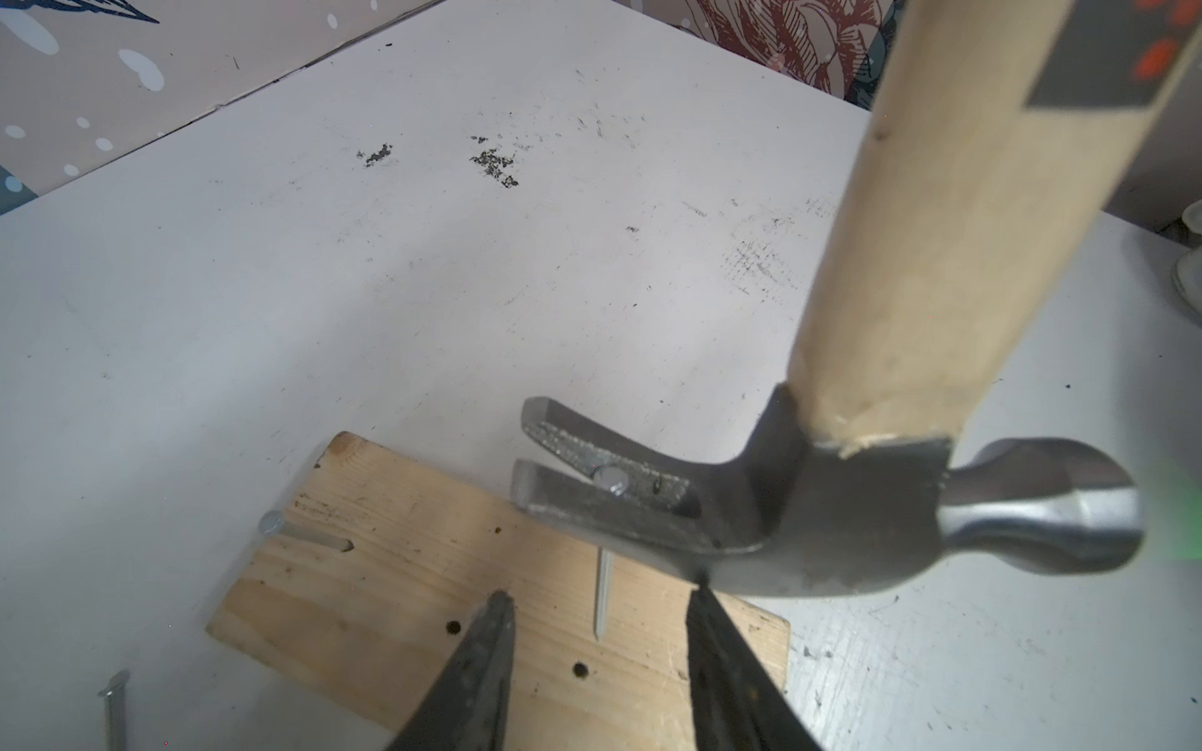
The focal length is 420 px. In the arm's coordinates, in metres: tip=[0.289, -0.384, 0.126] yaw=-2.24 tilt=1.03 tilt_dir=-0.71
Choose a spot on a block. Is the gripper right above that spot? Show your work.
Block: pixel (404, 584)
Going straight down, the gripper lands at: (587, 623)
Error right in the image ≈ -0.070 m
Error up in the image ≈ 0.012 m
Image right, in the arm's axes = (cos(yaw), sin(yaw)) = (cos(-2.24), sin(-2.24)) = (-0.620, -0.784)
Image up, in the arm's axes = (-sin(yaw), cos(yaw)) = (0.784, -0.620)
Move = error right × image right + error up × image up = -0.070 × (-0.620, -0.784) + 0.012 × (0.784, -0.620) = (0.053, 0.047) m
New position = tip + move = (0.289, -0.384) + (0.053, 0.047) = (0.342, -0.337) m
Distance to move = √(0.053² + 0.047²) = 0.071 m
Lined up (within 0.02 m)? 0.071 ≥ 0.02, so no
